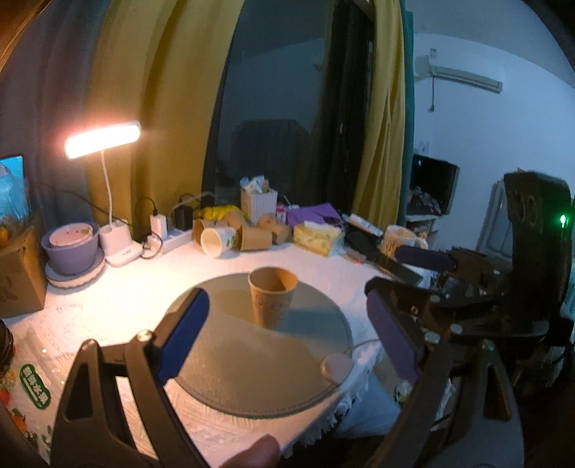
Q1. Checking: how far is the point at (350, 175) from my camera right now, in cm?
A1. 120.7

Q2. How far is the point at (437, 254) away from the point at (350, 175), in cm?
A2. 112.0

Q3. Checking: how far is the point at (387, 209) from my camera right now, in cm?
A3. 119.0

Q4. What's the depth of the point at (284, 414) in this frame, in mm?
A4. 196

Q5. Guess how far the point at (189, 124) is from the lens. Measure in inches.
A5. 19.4

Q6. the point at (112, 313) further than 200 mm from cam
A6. Yes

